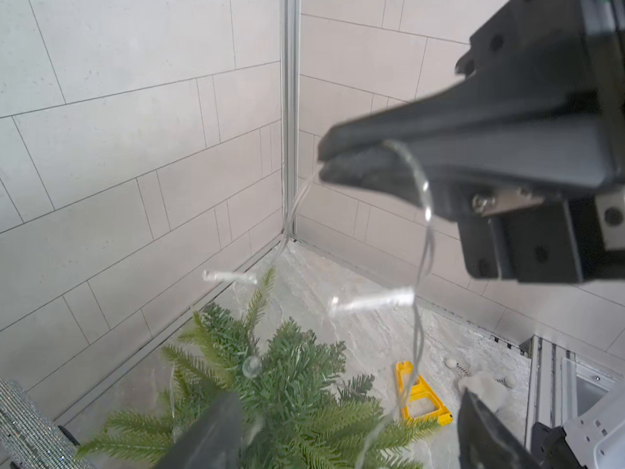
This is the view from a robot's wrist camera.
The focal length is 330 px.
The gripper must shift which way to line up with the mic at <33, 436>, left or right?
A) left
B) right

A

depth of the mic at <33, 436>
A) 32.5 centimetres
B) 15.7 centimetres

A

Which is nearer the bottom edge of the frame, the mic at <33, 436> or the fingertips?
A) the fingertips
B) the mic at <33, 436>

B

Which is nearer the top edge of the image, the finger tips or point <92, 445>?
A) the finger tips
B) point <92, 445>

A

